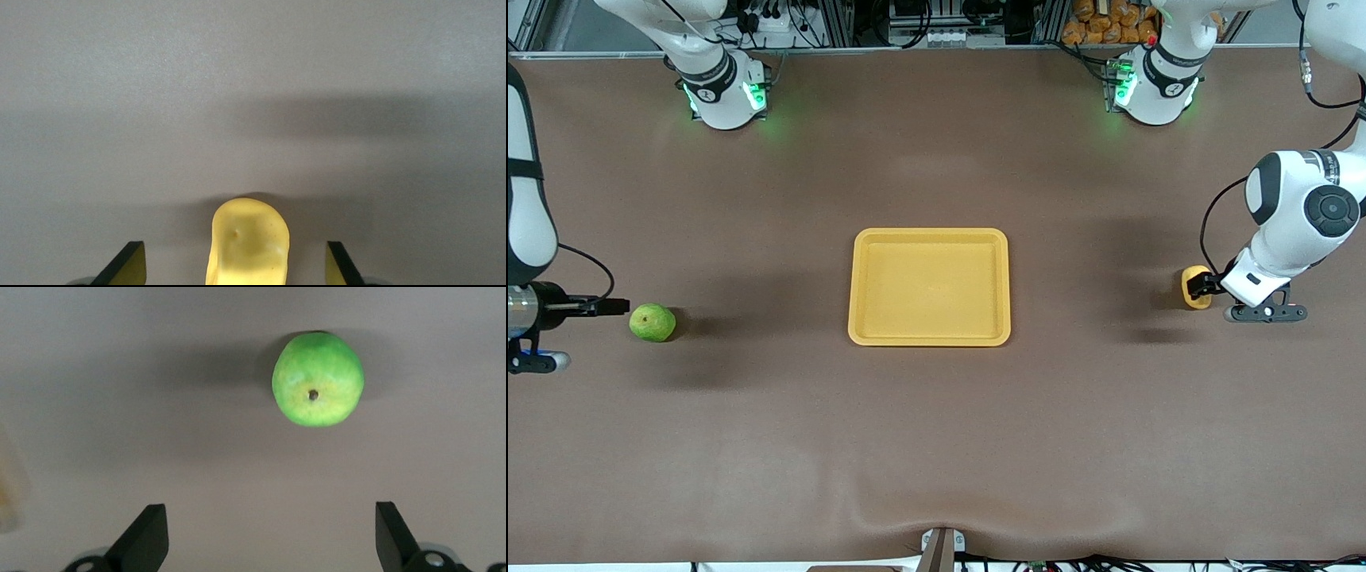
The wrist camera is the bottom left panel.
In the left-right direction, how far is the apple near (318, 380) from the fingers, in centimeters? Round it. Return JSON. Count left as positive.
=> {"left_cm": -3}
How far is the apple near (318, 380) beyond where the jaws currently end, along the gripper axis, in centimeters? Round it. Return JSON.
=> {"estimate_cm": 13}
